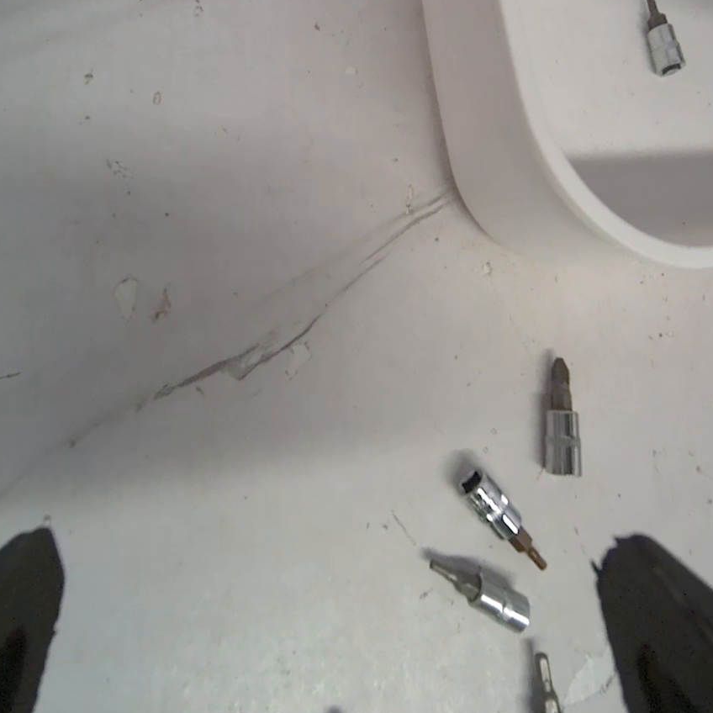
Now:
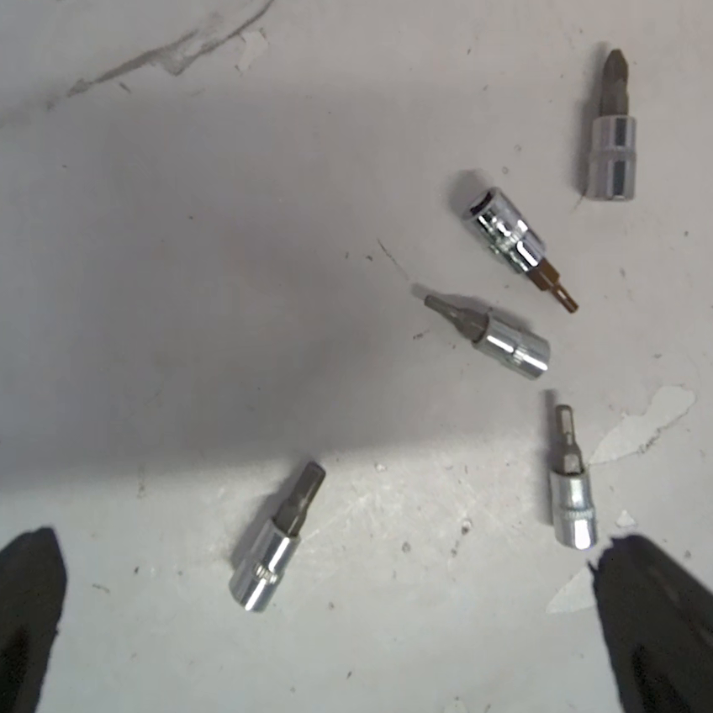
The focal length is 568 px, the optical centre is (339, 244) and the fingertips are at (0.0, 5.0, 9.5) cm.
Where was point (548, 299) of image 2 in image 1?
[524, 558]
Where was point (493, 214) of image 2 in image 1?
[482, 493]
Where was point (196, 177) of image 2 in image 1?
[251, 463]
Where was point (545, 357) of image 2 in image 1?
[526, 613]
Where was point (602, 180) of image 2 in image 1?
[557, 460]
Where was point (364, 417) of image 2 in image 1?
[381, 671]
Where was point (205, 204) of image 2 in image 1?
[258, 485]
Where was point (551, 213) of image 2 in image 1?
[522, 483]
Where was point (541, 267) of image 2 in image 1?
[520, 534]
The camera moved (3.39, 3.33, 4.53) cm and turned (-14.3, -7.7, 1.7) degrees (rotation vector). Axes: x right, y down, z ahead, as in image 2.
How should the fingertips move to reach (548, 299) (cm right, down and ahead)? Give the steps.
In image 1: (524, 558)
Lens distortion: small, but non-square pixels can throw off triangulation
Estimated depth ≈ 15.5 cm
Right of the camera = (x − centre x) × depth ÷ focal length = (548 − 339) × 15.5 ÷ 568 = 5.7 cm
Down from the camera = (y − centre y) × depth ÷ focal length = (299 − 244) × 15.5 ÷ 568 = 1.5 cm
From the fingertips = (right, down, depth) − fingertips = (5.7, 1.5, 15.5) − (0.0, 5.0, 9.5) = (5.7, -3.5, 6.0) cm
If I closed now, would that point be between the fingertips? no
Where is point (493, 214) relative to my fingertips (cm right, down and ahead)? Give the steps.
In image 1: (482, 493)
Lens distortion: small, but non-square pixels can throw off triangulation
Estimated depth ≈ 14.1 cm
Right of the camera = (x − centre x) × depth ÷ focal length = (493 − 339) × 14.1 ÷ 568 = 3.8 cm
Down from the camera = (y − centre y) × depth ÷ focal length = (214 − 244) × 14.1 ÷ 568 = -0.7 cm
From the fingertips = (right, down, depth) − fingertips = (3.8, -0.7, 14.1) − (0.0, 5.0, 9.5) = (3.8, -5.7, 4.6) cm
If I closed now, would that point be between the fingertips? no
